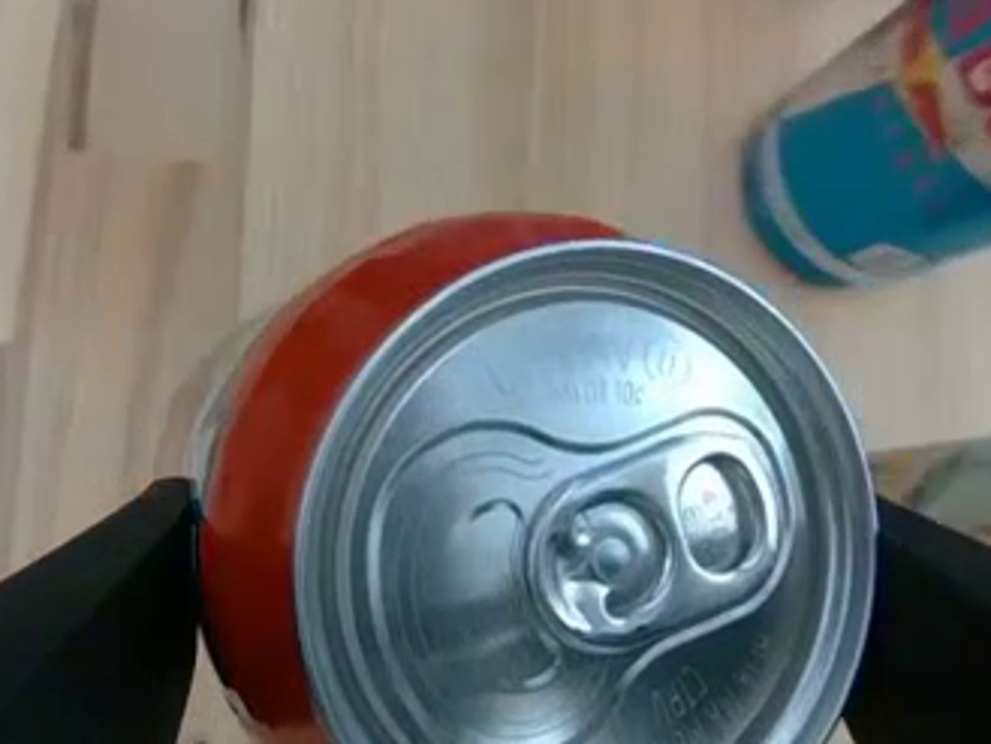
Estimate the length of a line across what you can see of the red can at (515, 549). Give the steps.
Physical size ~ 6.1 cm
Opposite edges: (203, 549), (872, 549)
Apparent size = 872 - 203 = 669 px
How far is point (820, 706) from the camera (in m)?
0.086
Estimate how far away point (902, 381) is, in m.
0.237
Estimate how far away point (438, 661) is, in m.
0.080
